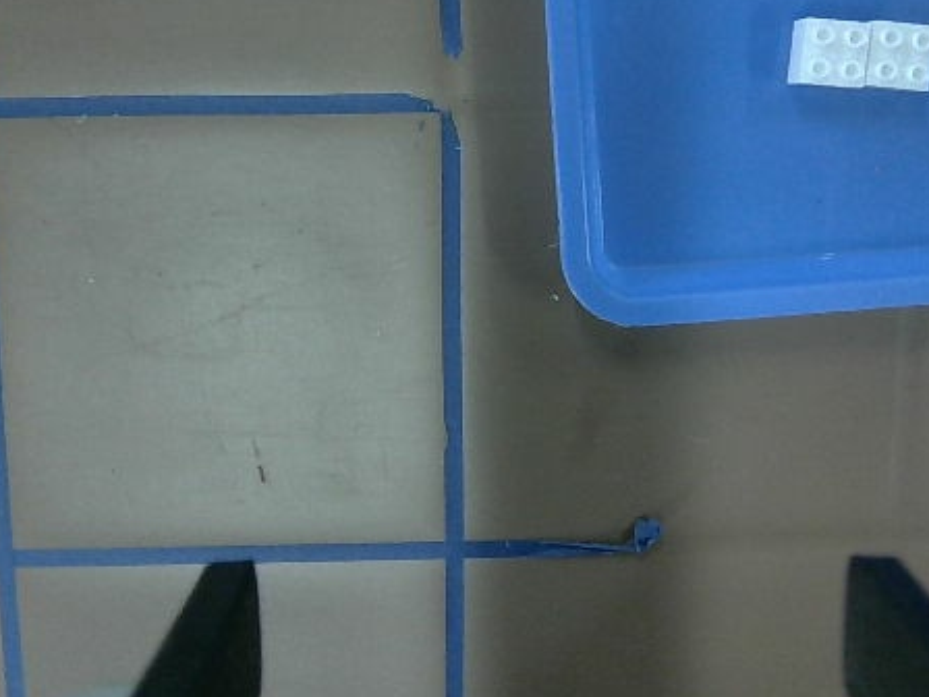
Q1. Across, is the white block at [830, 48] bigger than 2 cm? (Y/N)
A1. Y

